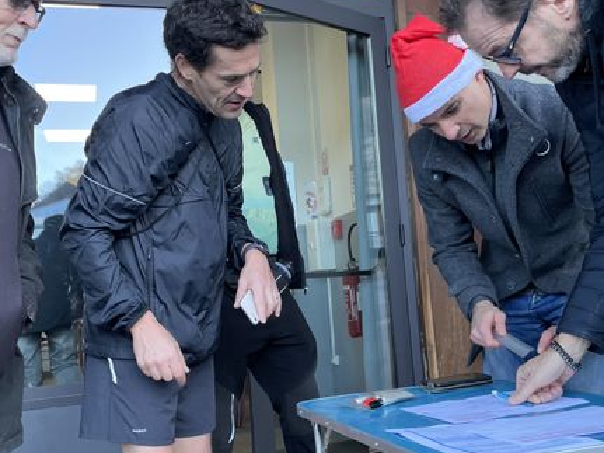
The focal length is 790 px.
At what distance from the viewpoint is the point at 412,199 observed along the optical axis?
425 centimetres

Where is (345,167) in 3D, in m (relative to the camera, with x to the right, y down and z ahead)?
(0.24, -0.32, 4.35)

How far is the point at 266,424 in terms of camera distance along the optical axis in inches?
139

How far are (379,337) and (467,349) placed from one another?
475mm

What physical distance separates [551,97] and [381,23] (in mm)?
2070

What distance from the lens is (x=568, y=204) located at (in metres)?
2.26

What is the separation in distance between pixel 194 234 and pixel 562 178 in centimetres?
103

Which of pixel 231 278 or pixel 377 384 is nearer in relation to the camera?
pixel 231 278

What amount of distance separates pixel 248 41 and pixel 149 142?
0.38 metres

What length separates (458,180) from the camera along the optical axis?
91.7 inches

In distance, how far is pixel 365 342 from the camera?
4.27m

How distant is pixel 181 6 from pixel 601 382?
1.54 meters

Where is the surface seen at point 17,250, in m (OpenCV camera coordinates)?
(-0.70, 0.06, 1.95)

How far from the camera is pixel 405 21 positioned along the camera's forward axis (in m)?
4.28

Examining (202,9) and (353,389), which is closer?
(202,9)

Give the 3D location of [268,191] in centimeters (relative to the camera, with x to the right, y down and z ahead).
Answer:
(-16, -16, 373)

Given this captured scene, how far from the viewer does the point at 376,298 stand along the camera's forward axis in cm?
427

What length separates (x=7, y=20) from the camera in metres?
1.82

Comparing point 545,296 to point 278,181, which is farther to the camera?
point 278,181

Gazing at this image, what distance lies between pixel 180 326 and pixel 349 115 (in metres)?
2.51

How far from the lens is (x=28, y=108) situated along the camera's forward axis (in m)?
2.06

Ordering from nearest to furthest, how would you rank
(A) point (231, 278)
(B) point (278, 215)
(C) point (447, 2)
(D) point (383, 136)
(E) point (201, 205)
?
(C) point (447, 2) → (E) point (201, 205) → (A) point (231, 278) → (B) point (278, 215) → (D) point (383, 136)

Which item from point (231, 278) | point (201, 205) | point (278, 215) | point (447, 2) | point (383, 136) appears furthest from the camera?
point (383, 136)
